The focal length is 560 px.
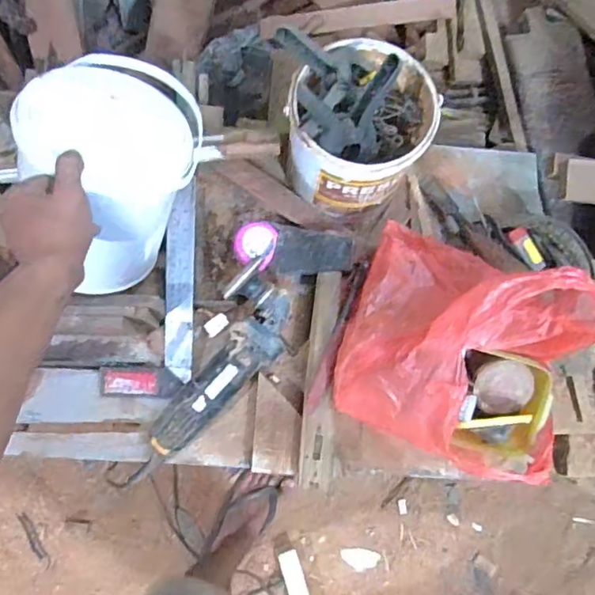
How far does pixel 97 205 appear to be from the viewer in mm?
590

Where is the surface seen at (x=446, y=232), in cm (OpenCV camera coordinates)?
(22.7, -10.0, 84.7)

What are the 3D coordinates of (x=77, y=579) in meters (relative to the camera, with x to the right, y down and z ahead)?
(-0.481, 0.616, 1.214)

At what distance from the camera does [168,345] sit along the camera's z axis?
0.769m

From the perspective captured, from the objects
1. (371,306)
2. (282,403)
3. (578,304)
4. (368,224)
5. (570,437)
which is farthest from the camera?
(570,437)

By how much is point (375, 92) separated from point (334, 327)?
301 mm

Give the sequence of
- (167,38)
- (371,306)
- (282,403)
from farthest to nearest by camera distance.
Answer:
(167,38), (282,403), (371,306)

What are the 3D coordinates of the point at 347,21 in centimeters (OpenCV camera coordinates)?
(9.9, -54.5, 109.8)

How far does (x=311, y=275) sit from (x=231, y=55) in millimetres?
624

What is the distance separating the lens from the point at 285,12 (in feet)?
3.659

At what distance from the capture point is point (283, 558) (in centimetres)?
124.7

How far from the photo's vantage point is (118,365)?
0.780m

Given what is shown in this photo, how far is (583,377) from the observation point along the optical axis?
915mm

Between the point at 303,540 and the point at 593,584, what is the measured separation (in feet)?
2.354

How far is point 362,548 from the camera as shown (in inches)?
51.14

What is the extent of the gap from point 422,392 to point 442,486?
772 mm

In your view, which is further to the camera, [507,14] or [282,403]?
[507,14]

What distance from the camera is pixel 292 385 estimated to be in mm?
790

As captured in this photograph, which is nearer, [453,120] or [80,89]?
[80,89]

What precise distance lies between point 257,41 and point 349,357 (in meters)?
0.777

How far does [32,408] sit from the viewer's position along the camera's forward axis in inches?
30.19

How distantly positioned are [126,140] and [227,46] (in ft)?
2.116

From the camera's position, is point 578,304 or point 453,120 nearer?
point 578,304
